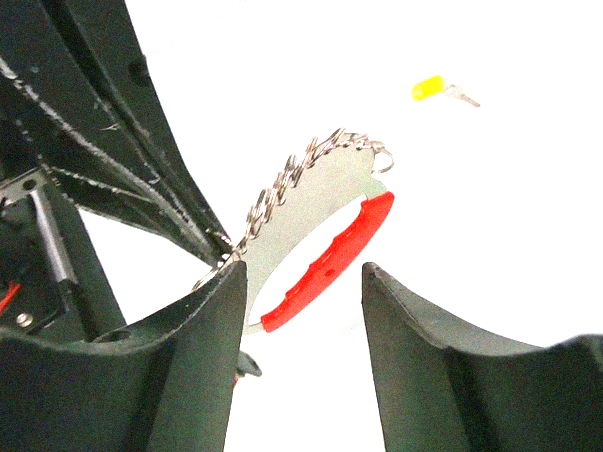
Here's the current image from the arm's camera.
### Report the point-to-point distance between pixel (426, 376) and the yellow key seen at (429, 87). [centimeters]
46.3 cm

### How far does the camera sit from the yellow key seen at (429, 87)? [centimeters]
46.1 cm

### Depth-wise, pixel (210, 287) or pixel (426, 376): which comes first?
Pixel (426, 376)

